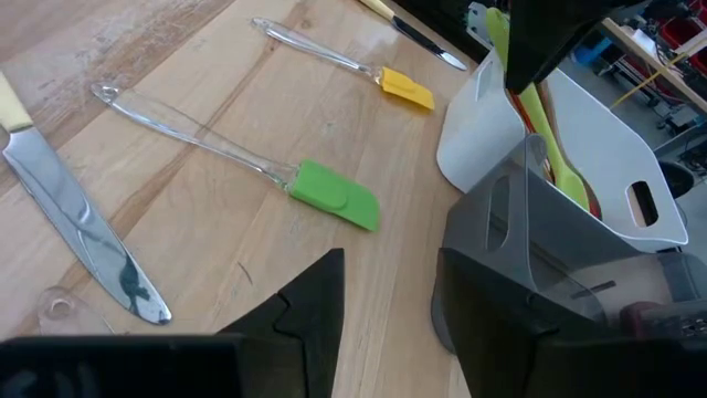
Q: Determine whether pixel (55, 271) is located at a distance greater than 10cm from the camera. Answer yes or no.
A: Yes
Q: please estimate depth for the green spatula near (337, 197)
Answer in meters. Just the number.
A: 0.228
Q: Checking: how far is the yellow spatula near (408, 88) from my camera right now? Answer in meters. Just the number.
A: 0.331
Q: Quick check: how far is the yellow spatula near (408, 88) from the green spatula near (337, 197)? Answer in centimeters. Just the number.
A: 15.7
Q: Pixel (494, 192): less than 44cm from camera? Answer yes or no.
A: Yes
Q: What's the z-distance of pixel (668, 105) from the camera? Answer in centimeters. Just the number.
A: 393.6
